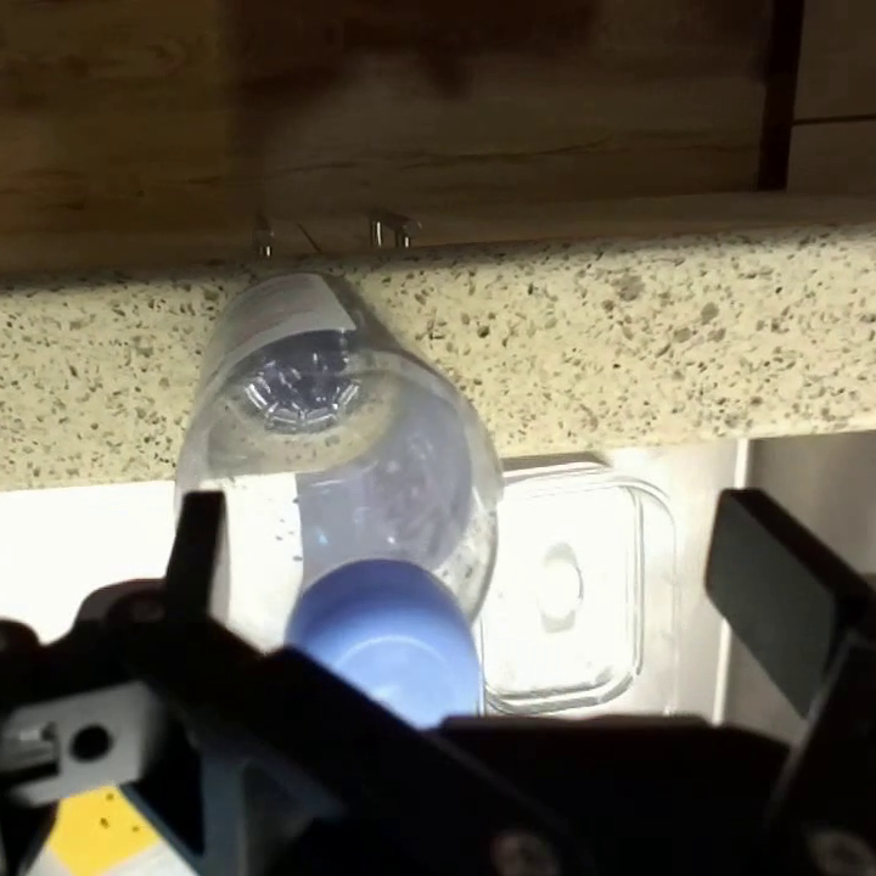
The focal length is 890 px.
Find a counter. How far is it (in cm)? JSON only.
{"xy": [680, 335], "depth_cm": 39.2}
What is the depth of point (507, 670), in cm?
61.2
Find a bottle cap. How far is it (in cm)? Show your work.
Pixel: (387, 634)
Edges: (314, 582), (482, 686)
Span in the image = sqrt((482 - 314)^2 + (686 - 582)^2) = 198 px
Actual span: about 3.2 cm
Depth = focal length * actual span / span in the image = 890 * 3.2 / 198 = 14.4 cm
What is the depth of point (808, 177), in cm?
109.5
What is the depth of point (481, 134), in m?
1.215
